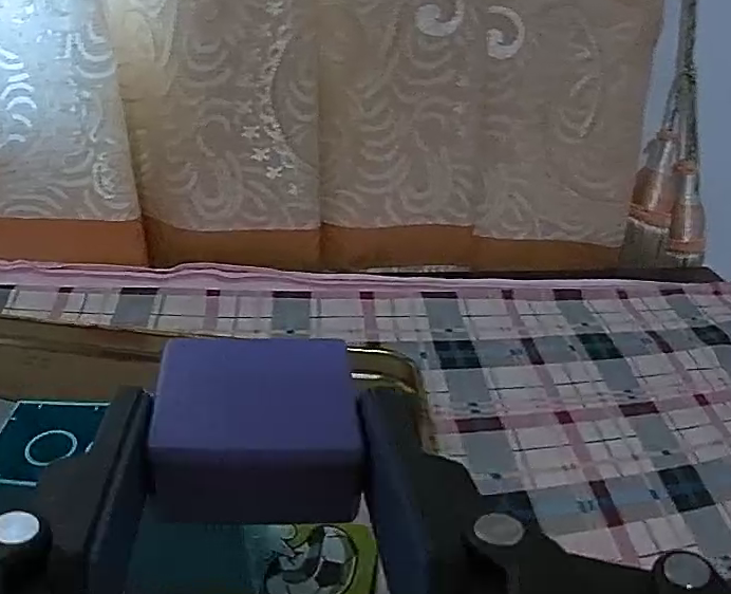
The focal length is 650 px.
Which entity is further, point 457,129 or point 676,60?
point 676,60

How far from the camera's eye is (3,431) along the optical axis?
0.134m

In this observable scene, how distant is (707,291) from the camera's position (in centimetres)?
40.8

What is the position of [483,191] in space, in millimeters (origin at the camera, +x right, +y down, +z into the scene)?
(72, -62, 386)

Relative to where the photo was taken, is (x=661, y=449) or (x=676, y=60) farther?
(x=676, y=60)

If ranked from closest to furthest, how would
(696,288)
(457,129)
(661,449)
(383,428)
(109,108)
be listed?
(383,428), (661,449), (109,108), (457,129), (696,288)

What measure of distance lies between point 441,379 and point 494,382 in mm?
26

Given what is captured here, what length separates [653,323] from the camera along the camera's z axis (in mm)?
365

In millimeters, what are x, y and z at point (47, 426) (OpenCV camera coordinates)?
(-74, 32, 139)

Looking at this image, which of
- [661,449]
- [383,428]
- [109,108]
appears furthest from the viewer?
[109,108]

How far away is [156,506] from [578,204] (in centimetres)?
35.6

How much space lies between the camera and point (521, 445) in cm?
26.8

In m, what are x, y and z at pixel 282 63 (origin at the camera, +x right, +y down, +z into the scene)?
(-0.042, -0.123, 0.327)

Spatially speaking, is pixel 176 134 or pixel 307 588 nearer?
pixel 307 588

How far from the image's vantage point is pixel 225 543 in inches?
5.05

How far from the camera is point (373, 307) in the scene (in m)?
0.355

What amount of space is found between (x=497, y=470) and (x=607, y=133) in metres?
0.230

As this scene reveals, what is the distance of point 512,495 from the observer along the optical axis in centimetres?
24.1

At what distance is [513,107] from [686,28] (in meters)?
0.178

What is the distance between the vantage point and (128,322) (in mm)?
321

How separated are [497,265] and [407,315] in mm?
91

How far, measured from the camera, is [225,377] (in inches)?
4.62

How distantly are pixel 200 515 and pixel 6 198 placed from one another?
311 millimetres
